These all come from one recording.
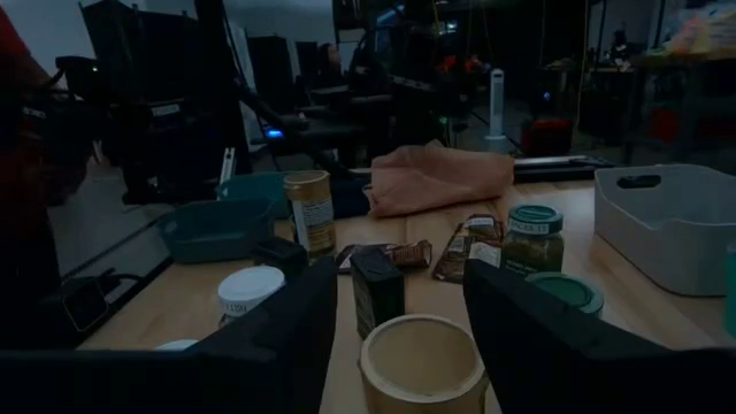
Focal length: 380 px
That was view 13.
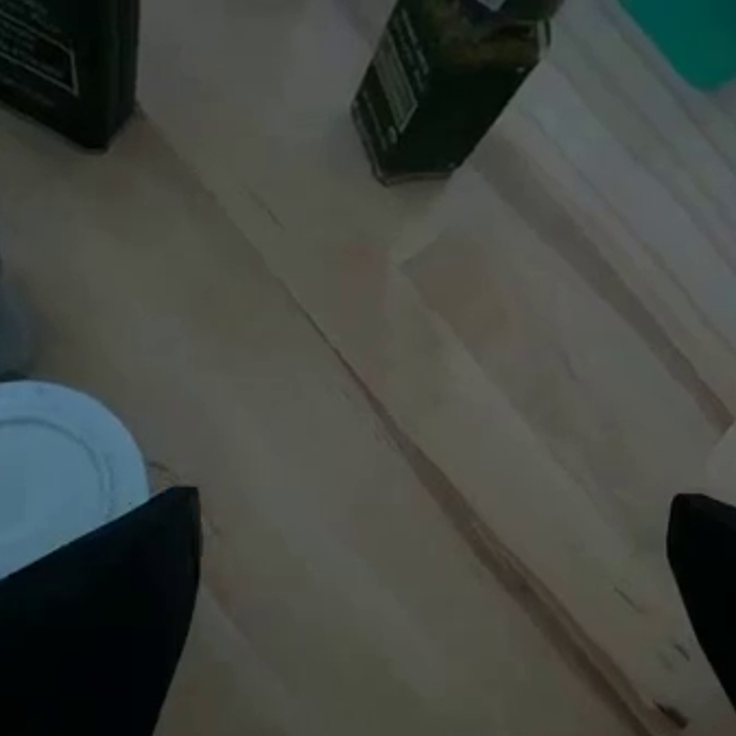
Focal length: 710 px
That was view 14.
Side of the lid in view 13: right.
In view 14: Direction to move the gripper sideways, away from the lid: right.
